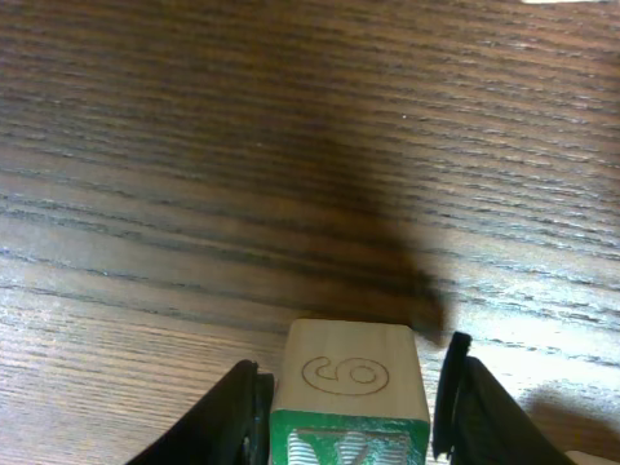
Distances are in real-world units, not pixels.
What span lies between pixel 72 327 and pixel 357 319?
0.246 ft

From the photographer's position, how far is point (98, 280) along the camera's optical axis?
10.7 cm

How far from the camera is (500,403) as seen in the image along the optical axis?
6.7cm

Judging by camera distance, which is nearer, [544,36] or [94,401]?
[544,36]

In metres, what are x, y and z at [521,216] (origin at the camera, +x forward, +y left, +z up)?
(0.090, -0.047, 0.004)

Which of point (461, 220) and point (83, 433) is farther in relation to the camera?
point (83, 433)

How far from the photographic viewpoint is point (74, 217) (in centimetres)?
10.1

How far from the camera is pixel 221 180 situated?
0.306 ft

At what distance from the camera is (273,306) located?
0.104 meters

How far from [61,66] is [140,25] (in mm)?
20

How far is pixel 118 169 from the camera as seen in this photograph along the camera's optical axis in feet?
0.312

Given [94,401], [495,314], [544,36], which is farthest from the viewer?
[94,401]

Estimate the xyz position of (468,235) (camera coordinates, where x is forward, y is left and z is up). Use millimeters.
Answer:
(92, -36, -1)

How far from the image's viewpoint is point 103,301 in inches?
4.30

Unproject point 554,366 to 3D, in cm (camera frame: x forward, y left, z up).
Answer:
(10.3, -6.2, -3.4)

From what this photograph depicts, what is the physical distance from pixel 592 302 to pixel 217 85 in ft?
0.320

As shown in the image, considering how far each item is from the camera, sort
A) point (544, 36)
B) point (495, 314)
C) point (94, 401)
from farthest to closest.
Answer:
point (94, 401), point (495, 314), point (544, 36)

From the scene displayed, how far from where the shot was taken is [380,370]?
85 millimetres

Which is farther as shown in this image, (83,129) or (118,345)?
(118,345)

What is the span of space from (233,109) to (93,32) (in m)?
0.031

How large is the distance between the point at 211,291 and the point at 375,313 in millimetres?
41

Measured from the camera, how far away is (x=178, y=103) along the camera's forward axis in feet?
0.289
